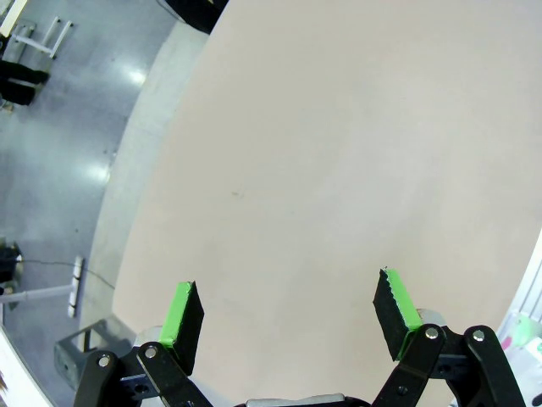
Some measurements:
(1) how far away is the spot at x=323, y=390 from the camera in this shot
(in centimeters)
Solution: Its depth is about 39.7 centimeters.
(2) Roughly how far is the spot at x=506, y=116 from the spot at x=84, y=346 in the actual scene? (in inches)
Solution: Looks like 90.6 inches.
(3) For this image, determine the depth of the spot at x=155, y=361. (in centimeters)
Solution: I'd estimate 9.1 centimeters.
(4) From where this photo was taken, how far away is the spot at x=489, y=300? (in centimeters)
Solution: Roughly 32.5 centimeters.
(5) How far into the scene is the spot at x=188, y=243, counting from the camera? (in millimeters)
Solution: About 482 millimeters from the camera.
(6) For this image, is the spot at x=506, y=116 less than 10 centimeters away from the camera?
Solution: no
